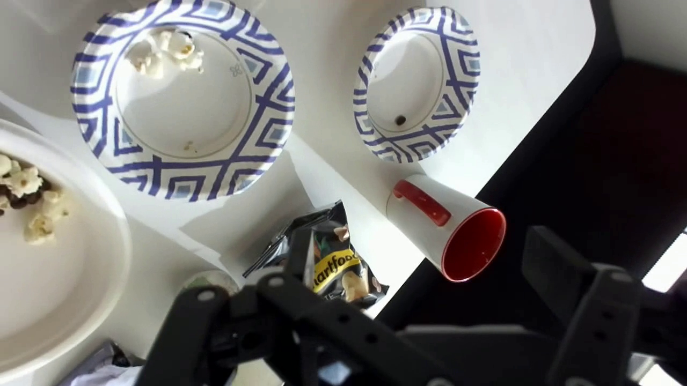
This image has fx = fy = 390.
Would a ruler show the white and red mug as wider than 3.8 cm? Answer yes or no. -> yes
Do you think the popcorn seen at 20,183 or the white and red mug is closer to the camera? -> popcorn
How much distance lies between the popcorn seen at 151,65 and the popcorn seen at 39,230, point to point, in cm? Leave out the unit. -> 14.6
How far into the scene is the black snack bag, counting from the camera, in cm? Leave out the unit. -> 42.0
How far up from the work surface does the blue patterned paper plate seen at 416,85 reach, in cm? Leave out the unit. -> 3.9
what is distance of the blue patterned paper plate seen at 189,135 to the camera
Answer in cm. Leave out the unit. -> 31.9
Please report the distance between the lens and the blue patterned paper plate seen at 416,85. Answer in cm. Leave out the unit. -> 40.9
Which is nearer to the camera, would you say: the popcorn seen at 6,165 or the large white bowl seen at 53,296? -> popcorn
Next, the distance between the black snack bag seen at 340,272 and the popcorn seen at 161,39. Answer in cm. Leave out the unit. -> 26.9
